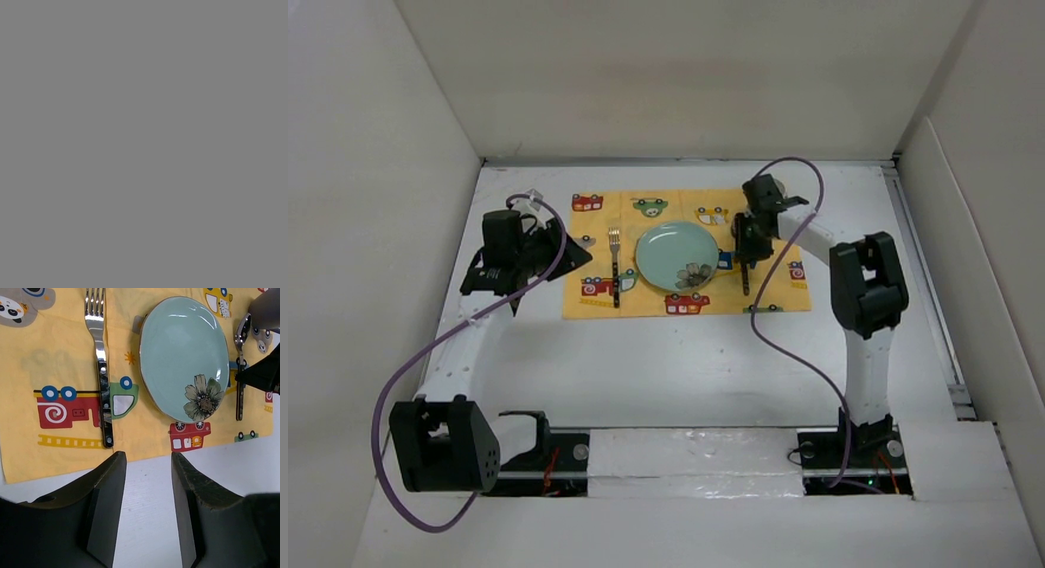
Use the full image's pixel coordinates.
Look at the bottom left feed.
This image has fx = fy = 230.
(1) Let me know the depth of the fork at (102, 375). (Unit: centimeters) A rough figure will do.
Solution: 30 centimeters.
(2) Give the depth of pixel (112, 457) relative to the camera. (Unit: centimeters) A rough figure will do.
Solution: 13 centimeters.
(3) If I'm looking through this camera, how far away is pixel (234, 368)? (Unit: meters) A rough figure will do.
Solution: 0.45 meters.
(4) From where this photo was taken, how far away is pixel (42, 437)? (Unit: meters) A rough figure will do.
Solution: 0.27 meters.
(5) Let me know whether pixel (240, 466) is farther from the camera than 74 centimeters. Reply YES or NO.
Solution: NO.
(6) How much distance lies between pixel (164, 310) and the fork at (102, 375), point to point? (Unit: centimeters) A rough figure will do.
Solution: 14 centimeters.
